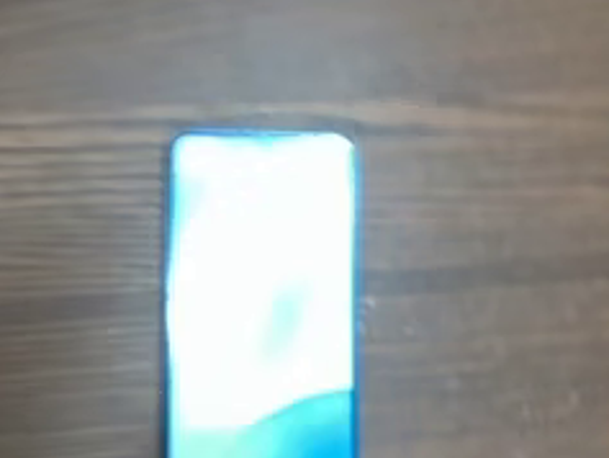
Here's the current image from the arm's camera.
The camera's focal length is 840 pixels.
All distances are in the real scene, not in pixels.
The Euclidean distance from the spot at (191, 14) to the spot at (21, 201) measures 102 millimetres.
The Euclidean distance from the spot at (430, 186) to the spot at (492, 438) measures 108 millimetres.
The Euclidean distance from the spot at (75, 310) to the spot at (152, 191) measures 55 millimetres.
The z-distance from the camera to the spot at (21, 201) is 320 millimetres.
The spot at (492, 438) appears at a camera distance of 353 millimetres.
